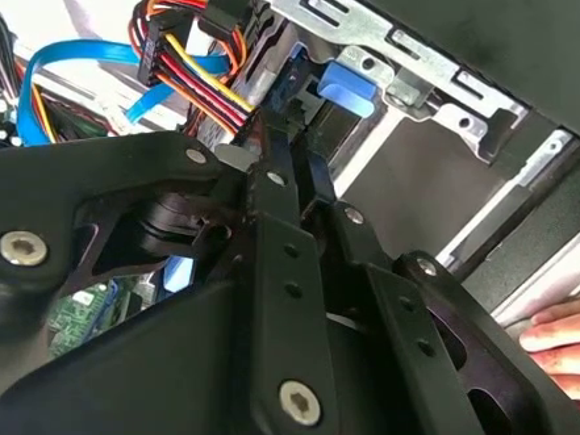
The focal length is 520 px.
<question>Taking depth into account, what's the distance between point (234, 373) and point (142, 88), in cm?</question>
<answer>26.9 centimeters.</answer>
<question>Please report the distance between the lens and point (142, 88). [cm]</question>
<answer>30.6 centimeters.</answer>
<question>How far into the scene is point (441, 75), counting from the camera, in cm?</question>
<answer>14.0 centimeters.</answer>
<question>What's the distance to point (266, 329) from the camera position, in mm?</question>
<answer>71 millimeters.</answer>
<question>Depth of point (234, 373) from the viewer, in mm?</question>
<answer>70 millimeters.</answer>
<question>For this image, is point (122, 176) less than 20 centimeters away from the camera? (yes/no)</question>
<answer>Yes.</answer>
